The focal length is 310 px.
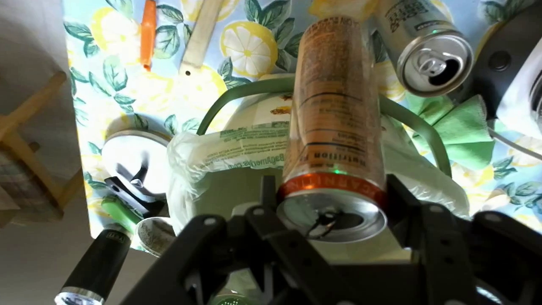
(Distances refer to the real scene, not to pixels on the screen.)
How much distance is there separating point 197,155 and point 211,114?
0.256ft

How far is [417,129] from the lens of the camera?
1.176 ft

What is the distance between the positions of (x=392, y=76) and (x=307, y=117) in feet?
0.991

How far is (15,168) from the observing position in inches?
43.76

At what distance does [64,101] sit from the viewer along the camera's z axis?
1385 mm

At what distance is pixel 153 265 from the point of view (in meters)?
0.093

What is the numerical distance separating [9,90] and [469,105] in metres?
1.732

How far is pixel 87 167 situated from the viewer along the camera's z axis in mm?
599

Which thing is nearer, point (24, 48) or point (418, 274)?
point (418, 274)

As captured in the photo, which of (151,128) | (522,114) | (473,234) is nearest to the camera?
(473,234)

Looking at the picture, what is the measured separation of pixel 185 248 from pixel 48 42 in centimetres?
146.6

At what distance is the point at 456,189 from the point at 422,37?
0.439ft

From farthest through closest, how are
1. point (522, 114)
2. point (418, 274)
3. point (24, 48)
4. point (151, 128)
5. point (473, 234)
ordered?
point (24, 48) → point (151, 128) → point (522, 114) → point (473, 234) → point (418, 274)

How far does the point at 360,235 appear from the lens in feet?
0.514

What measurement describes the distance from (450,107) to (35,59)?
1.504 m

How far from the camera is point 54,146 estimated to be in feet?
5.179

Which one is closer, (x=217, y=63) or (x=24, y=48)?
(x=217, y=63)

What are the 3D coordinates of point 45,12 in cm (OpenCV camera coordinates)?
(-82.8, -51.8, 113.3)

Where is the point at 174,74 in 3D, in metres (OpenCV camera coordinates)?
(-0.143, -0.117, 0.450)

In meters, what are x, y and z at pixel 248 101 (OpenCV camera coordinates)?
(-0.029, -0.063, 0.368)

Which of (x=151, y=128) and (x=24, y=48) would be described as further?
(x=24, y=48)

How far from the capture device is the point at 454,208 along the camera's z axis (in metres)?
0.275

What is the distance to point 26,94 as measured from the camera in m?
1.378
